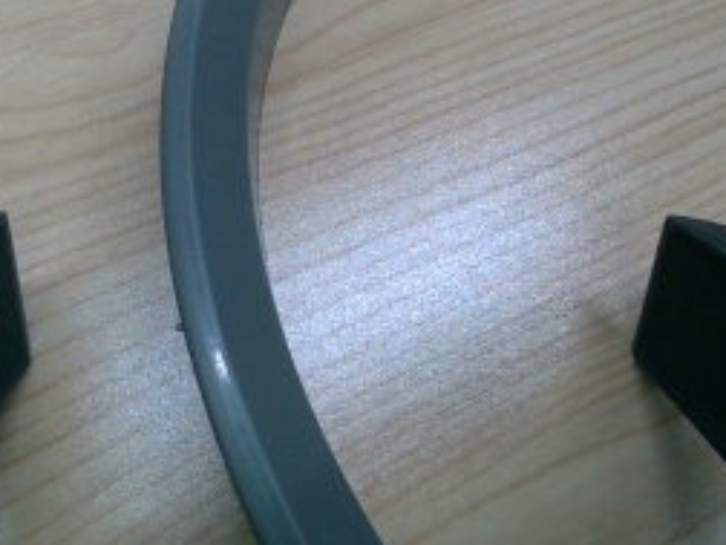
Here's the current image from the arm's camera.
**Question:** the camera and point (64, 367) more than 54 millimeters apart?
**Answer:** Yes.

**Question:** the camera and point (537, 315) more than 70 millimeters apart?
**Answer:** Yes.

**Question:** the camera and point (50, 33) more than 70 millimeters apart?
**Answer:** Yes.

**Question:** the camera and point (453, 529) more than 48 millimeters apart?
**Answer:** Yes.

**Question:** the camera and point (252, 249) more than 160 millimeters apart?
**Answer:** No.

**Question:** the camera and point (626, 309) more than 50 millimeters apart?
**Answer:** Yes.

